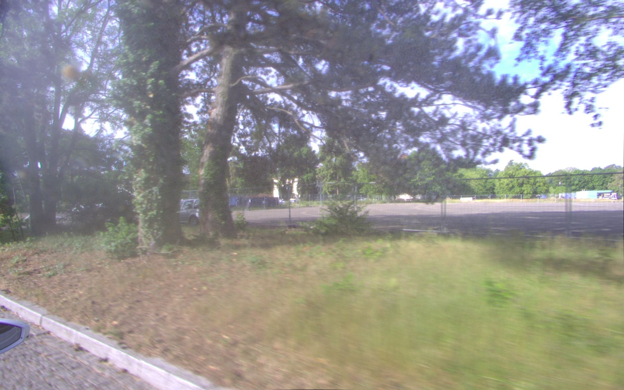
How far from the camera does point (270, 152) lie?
49.4 ft

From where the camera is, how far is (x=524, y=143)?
788 centimetres

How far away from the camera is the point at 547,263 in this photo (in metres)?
5.37

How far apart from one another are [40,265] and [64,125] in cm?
998

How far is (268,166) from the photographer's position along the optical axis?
1691 centimetres

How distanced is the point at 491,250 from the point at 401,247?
1.70 m

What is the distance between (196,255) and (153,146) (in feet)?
7.46

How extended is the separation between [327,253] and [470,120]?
491cm

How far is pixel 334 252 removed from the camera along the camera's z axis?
6018 mm

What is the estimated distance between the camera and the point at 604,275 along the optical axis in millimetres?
4757

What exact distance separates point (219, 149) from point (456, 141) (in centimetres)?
643

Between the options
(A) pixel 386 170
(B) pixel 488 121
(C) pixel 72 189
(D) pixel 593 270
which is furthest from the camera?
(C) pixel 72 189

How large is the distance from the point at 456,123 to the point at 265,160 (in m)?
11.6

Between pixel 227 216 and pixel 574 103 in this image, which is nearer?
pixel 574 103

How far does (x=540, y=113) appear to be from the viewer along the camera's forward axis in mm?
6854

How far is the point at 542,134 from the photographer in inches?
304

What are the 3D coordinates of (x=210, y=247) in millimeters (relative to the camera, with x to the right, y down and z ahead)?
(-2179, 944, 6796)

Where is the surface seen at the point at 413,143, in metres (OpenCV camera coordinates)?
(2.85, -1.56, 9.00)

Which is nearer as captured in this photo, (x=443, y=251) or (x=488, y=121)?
(x=443, y=251)

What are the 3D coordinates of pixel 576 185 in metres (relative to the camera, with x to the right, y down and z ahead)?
(7.68, -0.43, 9.27)

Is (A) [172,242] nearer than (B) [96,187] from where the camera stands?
Yes

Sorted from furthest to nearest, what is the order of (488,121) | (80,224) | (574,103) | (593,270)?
(80,224) → (488,121) → (574,103) → (593,270)

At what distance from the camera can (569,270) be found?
5108 millimetres
